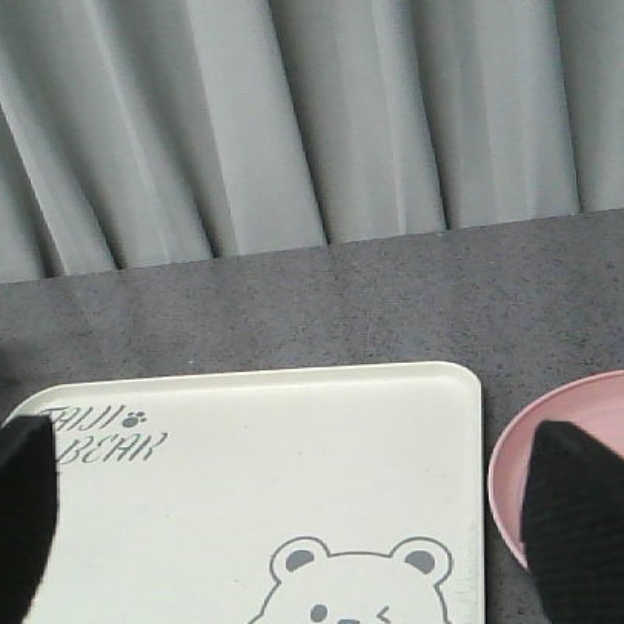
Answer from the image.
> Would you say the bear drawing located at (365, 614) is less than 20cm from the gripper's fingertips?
nope
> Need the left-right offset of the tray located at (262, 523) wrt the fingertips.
2.0cm to the left
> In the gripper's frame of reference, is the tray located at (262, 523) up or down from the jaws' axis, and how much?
24.1cm down
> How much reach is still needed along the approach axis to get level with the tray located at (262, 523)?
29.1cm
